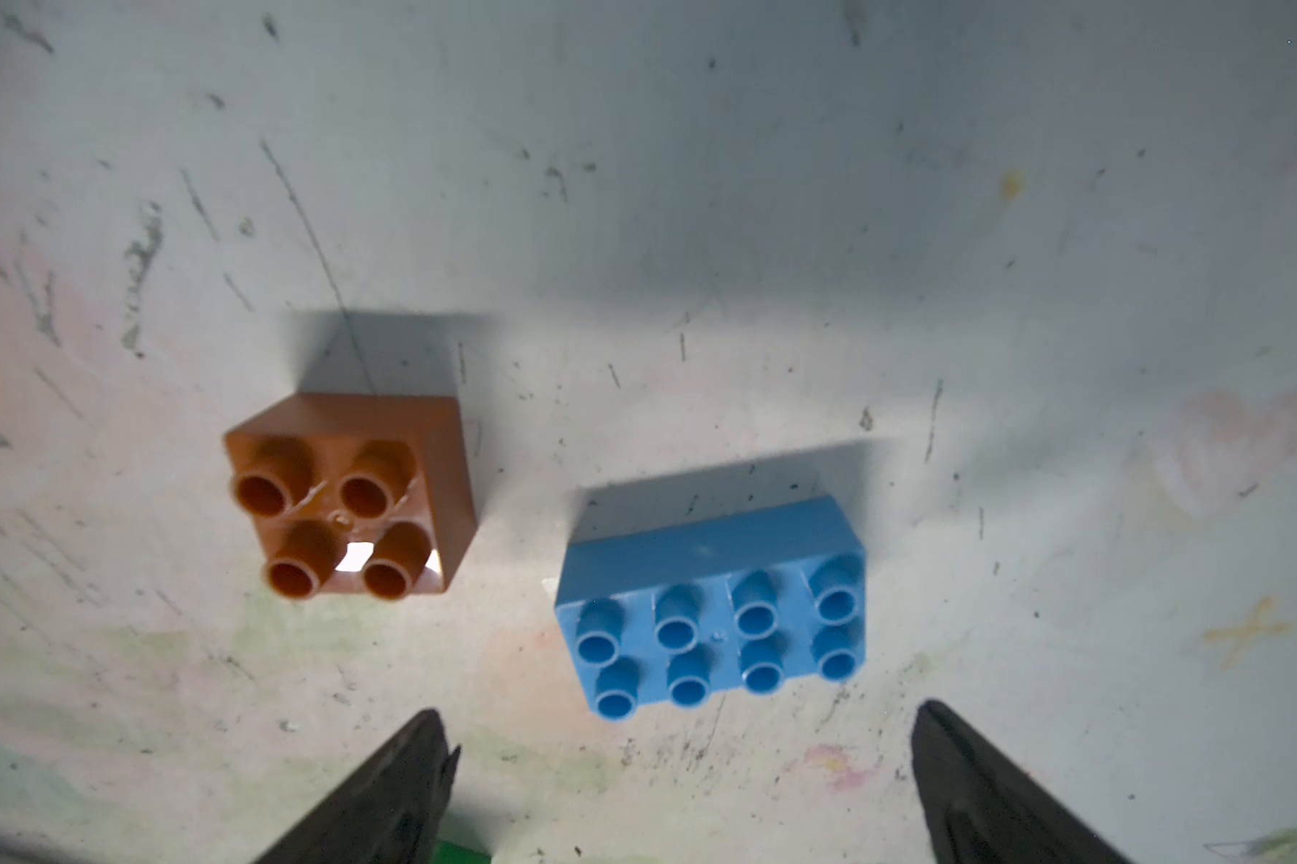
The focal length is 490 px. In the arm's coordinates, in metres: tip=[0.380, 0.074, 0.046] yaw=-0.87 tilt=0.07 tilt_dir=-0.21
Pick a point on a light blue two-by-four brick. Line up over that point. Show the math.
Light blue two-by-four brick: pixel (710, 606)
Going straight down, the gripper lands at: (669, 673)
Offset right in the image ≈ 0.009 m
Offset up in the image ≈ 0.015 m
Image right, in the arm's axes = (cos(yaw), sin(yaw)) = (cos(-0.87), sin(-0.87)) = (0.645, -0.764)
Image up, in the arm's axes = (-sin(yaw), cos(yaw)) = (0.764, 0.645)
Move = offset right × image right + offset up × image up = 0.009 × (0.645, -0.764) + 0.015 × (0.764, 0.645) = (0.017, 0.003) m
Target = tip + move = (0.380, 0.074) + (0.017, 0.003) = (0.397, 0.077) m
Distance to move = √(0.017² + 0.003²) = 0.017 m
Already lined up (within 0.02 m)? 0.017 < 0.02, so yes
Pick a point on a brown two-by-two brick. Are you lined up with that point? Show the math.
Brown two-by-two brick: pixel (345, 495)
Going straight down, the gripper lands at: (669, 673)
Offset right in the image ≈ -0.056 m
Offset up in the image ≈ 0.043 m
Image right, in the arm's axes = (cos(yaw), sin(yaw)) = (cos(-0.87), sin(-0.87)) = (0.645, -0.764)
Image up, in the arm's axes = (-sin(yaw), cos(yaw)) = (0.764, 0.645)
Move = offset right × image right + offset up × image up = -0.056 × (0.645, -0.764) + 0.043 × (0.764, 0.645) = (-0.003, 0.071) m
Target = tip + move = (0.380, 0.074) + (-0.003, 0.071) = (0.377, 0.145) m
Distance to move = √((-0.003)² + 0.071²) = 0.071 m
Lined up (within 0.02 m)? 0.071 ≥ 0.02, so no
